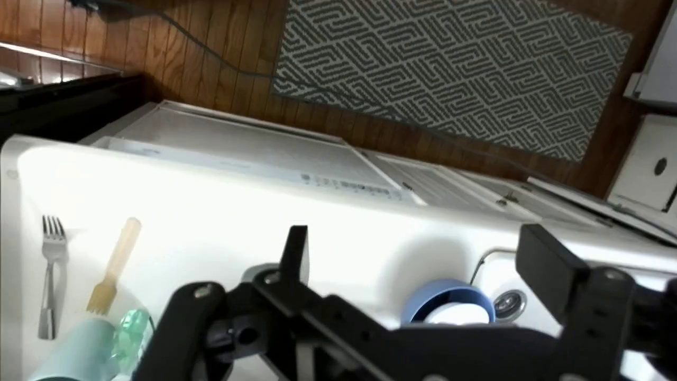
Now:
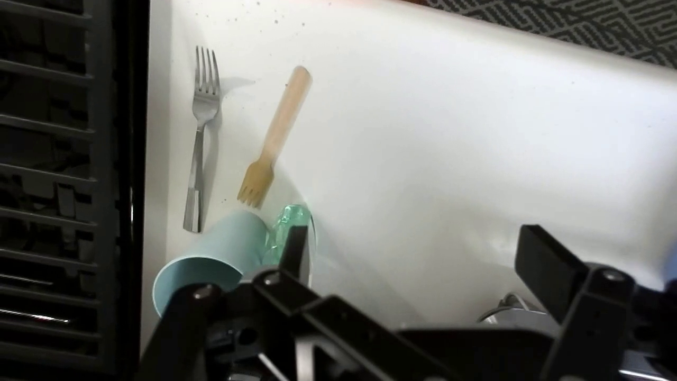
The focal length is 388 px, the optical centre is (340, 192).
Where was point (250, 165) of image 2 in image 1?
[96, 286]
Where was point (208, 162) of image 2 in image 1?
[58, 288]
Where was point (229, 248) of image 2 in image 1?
[76, 365]
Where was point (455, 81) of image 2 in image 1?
[248, 219]
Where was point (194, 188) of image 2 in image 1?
[47, 308]
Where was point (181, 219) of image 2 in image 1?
[36, 331]
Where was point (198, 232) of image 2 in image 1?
[52, 338]
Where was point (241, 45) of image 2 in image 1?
[81, 206]
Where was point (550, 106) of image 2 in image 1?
[313, 229]
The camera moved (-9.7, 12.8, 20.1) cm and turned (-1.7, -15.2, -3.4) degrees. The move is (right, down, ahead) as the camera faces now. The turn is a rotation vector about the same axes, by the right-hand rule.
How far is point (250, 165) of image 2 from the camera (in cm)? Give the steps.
Same point in image 1: (96, 286)
Lens distortion: small
Corrected for the turn = (96, 286) rotated by (1.7, 15.2, 3.4) degrees = (219, 254)
Parallax in y = 254 - 165 = 89 px
Pixels from centre = 254 - 192 = 62 px
Depth = (focal length × move down - pixels from centre × move ahead) / parallax = (388 × 12.8 - 62 × 20.1) / 89 = (4966.4 - 1246.2) / 89 = 3720.2 / 89 = 41.8 cm
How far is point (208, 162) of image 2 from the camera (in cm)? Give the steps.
Same point in image 1: (58, 288)
Lens distortion: small
Corrected for the turn = (58, 288) rotated by (1.7, 15.2, 3.4) degrees = (190, 252)
Parallax in y = 252 - 162 = 90 px
Pixels from centre = 252 - 192 = 60 px
Depth = (focal length × move down - pixels from centre × move ahead) / parallax = (388 × 12.8 - 60 × 20.1) / 90 = (4966.4 - 1206) / 90 = 3760.4 / 90 = 41.8 cm
